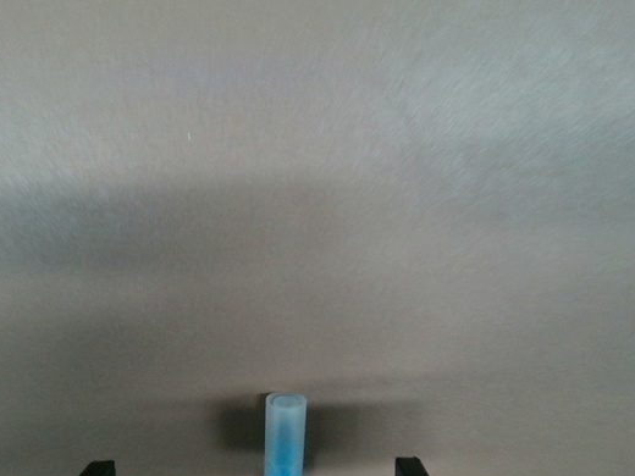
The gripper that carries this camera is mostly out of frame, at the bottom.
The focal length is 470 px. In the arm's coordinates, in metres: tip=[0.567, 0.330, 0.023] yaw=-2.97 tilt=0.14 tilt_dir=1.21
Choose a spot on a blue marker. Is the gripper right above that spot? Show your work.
Blue marker: pixel (286, 409)
Where the gripper would land: (263, 434)
Offset right in the picture ≈ 0.010 m
Offset up in the picture ≈ 0.010 m
Picture right, in the arm's axes = (cos(yaw), sin(yaw)) = (cos(-2.97), sin(-2.97)) = (-0.985, -0.171)
Picture up, in the arm's axes = (-sin(yaw), cos(yaw)) = (0.171, -0.985)
Move = offset right · picture right + offset up · picture up = 0.010 · (-0.985, -0.171) + 0.010 · (0.171, -0.985) = (-0.008, -0.012) m
Target = tip + move = (0.567, 0.330) + (-0.008, -0.012) = (0.559, 0.318) m
Distance to move = √((-0.008)² + (-0.012)²) = 0.014 m
Lined up (within 0.02 m)? 0.014 < 0.02, so yes
